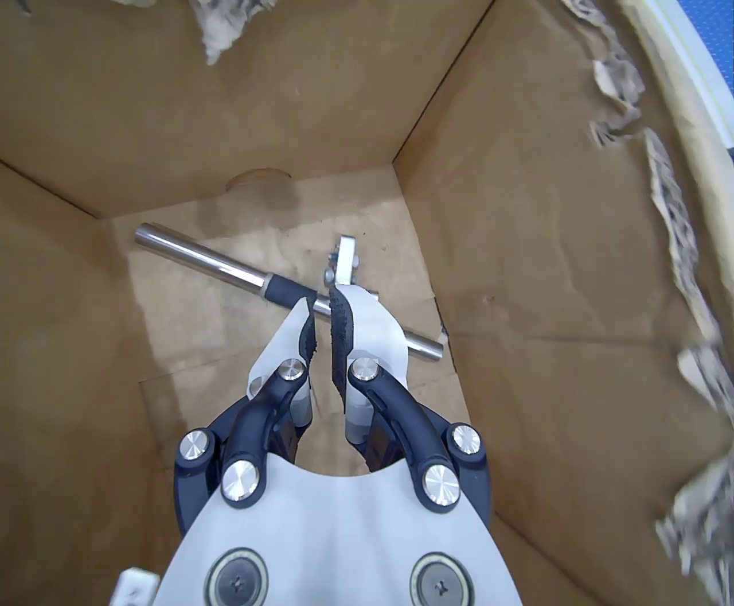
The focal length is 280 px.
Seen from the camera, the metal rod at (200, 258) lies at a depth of 18.5 centimetres.
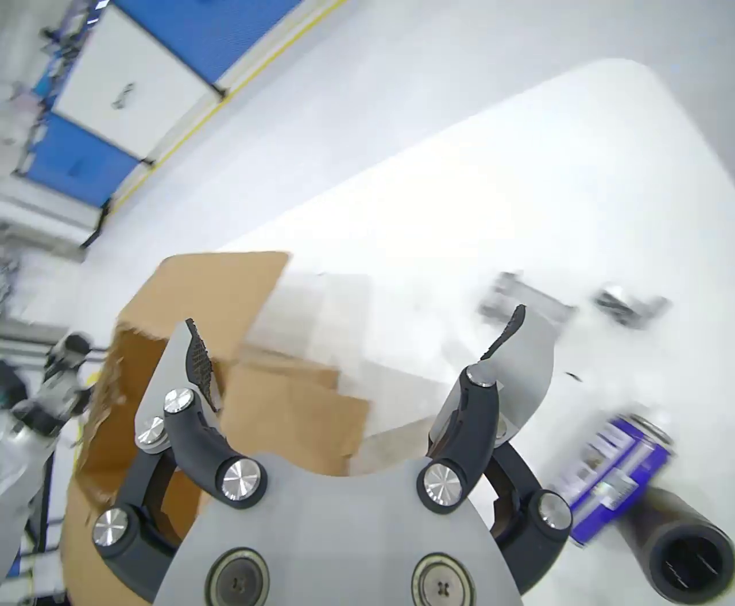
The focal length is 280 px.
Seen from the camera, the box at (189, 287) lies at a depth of 32.5 centimetres.
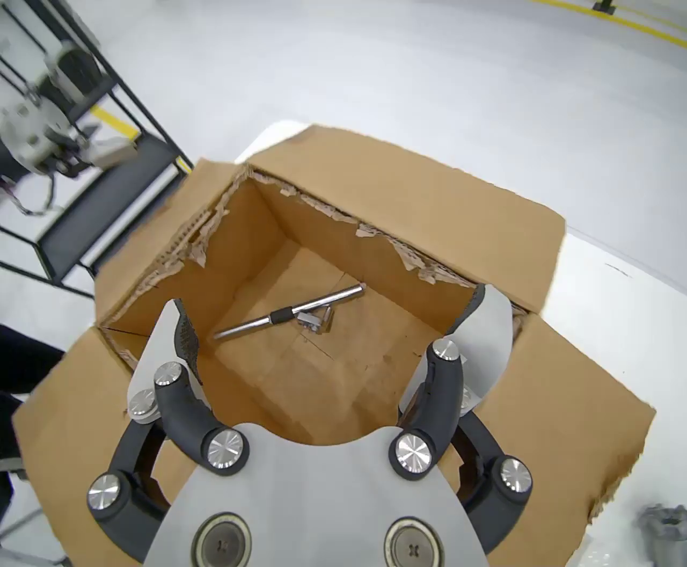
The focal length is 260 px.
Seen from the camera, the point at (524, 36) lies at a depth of 135.2 centimetres.
